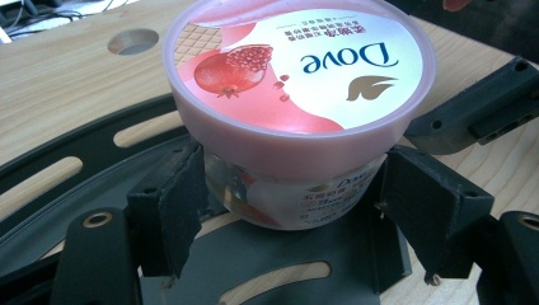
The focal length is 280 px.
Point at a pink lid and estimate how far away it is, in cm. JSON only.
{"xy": [300, 75], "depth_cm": 8.2}
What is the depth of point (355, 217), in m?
0.155
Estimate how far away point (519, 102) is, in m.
0.088
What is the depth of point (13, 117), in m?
0.209
